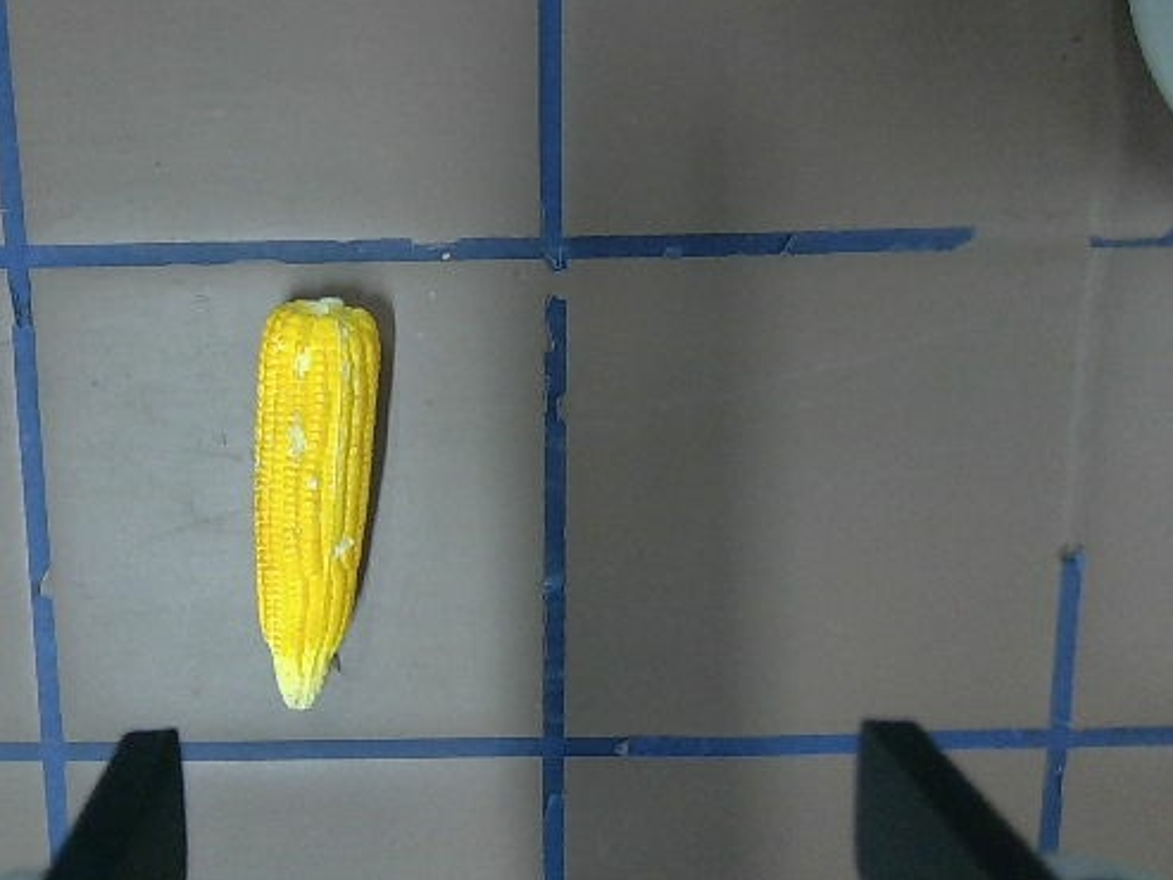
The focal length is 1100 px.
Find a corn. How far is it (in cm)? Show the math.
Location: (320, 350)
Endpoints: (294, 707), (324, 297)
Span in the image = √((324 − 294)² + (707 − 297)²) = 411 px
True span ≈ 18.8 cm
Depth = focal length × true span ÷ span in the image = 1100 × 18.8 ÷ 411 = 50.3 cm
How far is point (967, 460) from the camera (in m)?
0.502
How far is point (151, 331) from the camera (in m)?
0.497
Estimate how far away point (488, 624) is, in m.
0.519
